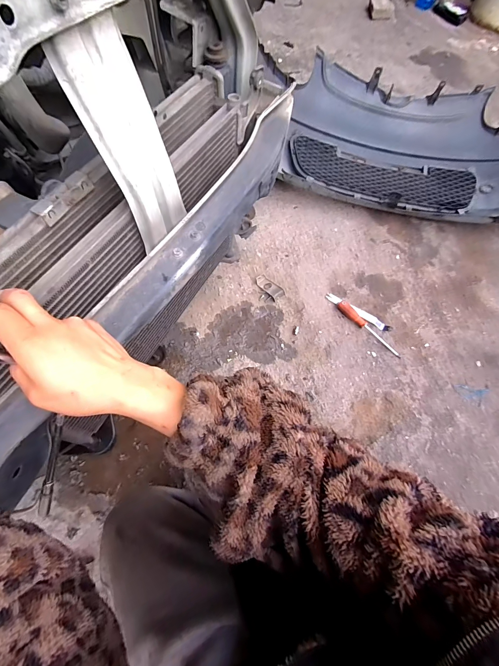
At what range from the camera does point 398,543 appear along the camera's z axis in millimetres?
216

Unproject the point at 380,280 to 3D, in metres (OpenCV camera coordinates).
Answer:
(0.472, -0.191, 1.091)

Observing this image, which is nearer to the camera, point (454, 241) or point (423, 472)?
point (423, 472)

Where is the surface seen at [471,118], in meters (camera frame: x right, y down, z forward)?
(0.906, -0.875, 1.235)

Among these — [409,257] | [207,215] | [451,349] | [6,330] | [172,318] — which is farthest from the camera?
[409,257]

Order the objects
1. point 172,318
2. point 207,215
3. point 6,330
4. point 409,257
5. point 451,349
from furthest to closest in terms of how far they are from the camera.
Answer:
point 409,257 → point 451,349 → point 172,318 → point 207,215 → point 6,330

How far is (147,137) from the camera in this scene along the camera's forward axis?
323 mm

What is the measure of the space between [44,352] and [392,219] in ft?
4.362

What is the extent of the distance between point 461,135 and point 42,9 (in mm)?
1589

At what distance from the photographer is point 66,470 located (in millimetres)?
765

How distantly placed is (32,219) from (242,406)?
293 millimetres

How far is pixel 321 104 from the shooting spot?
1308mm

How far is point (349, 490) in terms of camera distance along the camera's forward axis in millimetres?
261

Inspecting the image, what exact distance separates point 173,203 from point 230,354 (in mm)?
592

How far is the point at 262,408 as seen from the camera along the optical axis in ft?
1.005

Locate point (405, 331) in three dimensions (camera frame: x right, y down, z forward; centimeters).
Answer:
(52.3, -0.4, 101.0)

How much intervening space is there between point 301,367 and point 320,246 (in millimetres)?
491

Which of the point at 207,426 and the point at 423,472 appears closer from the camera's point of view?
the point at 207,426

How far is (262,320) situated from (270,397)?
70.2 cm

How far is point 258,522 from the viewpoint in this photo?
26.0 cm

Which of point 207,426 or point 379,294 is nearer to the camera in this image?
point 207,426

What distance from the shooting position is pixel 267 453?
277mm

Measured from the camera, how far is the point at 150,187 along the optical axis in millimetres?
349
